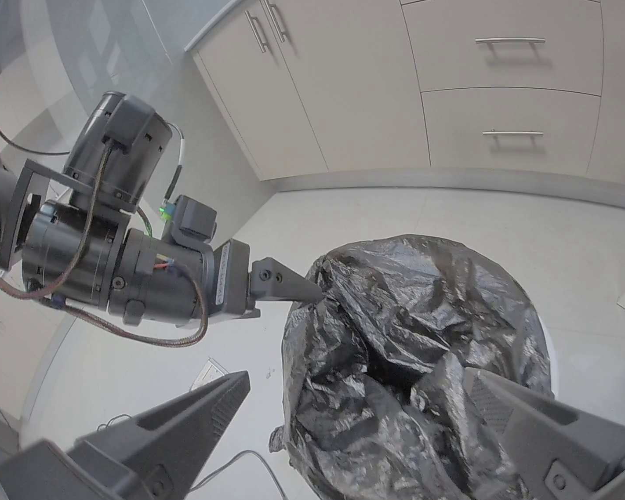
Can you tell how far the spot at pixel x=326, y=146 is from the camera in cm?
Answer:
Roughly 76.1 cm.
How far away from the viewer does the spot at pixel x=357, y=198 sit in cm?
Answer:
Roughly 84.1 cm.
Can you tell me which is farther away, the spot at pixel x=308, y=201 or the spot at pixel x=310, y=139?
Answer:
The spot at pixel x=308, y=201.
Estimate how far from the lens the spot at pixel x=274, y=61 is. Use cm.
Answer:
Roughly 60.8 cm.
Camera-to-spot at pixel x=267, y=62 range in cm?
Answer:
Roughly 61.9 cm.
